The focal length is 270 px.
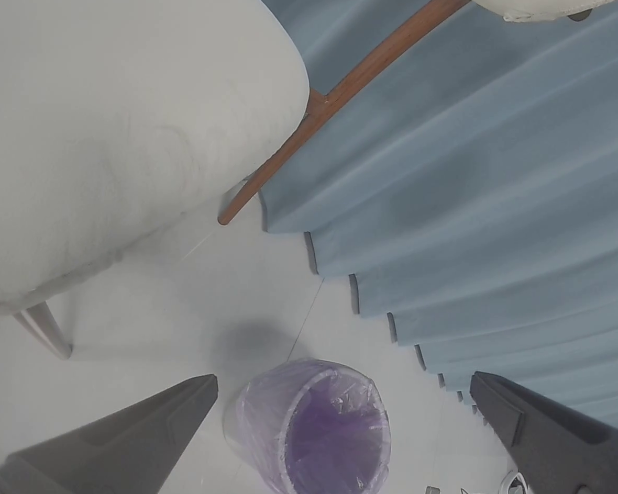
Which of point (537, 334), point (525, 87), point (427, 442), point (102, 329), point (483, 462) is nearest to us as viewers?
point (525, 87)

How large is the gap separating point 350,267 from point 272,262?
19.8cm

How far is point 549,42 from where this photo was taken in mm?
221

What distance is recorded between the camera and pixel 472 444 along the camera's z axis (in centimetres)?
103.2

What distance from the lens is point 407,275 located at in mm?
681

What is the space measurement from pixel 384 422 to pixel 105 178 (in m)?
0.515

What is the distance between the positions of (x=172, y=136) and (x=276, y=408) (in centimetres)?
33.9

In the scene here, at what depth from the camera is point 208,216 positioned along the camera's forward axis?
24.46 inches

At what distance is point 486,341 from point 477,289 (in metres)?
0.368

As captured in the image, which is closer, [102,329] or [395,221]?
[102,329]

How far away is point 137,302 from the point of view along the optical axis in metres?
0.462

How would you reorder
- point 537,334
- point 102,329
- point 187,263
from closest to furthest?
point 102,329 → point 187,263 → point 537,334

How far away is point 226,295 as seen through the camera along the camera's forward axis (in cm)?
58.4

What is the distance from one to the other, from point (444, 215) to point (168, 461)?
51.7 centimetres

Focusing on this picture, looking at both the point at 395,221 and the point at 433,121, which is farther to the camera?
the point at 395,221

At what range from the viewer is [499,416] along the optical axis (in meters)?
0.064

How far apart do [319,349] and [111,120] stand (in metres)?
0.681

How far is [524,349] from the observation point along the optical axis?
2.173ft

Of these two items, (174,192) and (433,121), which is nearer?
(174,192)

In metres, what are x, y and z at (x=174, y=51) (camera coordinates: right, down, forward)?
(-0.092, -0.128, 0.148)

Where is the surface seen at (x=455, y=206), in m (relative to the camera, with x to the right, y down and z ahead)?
(0.268, -0.076, 0.454)

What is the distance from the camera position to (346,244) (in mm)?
661

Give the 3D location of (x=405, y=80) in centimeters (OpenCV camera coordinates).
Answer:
(15.6, -28.2, 39.5)
